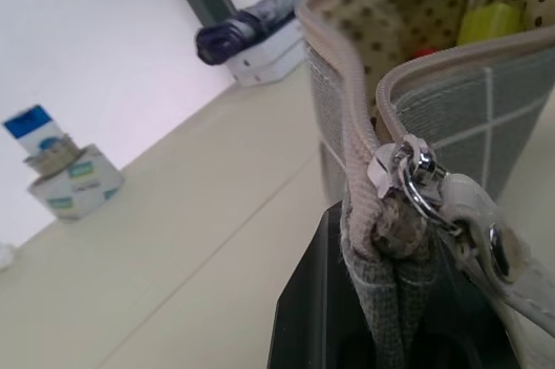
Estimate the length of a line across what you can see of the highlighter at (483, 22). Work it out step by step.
Real size ≈ 2.4 cm
Endpoints: (461, 27), (520, 14)
Apparent size = √((520 − 461)² + (27 − 14)²) = 60 px
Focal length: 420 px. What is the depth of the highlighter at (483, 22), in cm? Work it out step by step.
Depth = focal length × real size / apparent size = 420 × 2.4 / 60 = 16.8 cm
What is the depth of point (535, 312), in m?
0.073
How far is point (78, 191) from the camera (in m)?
0.484
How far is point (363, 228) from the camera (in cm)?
5.9
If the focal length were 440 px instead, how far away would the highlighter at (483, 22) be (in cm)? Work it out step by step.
Depth = focal length × real size / apparent size = 440 × 2.4 / 60 = 17.6 cm
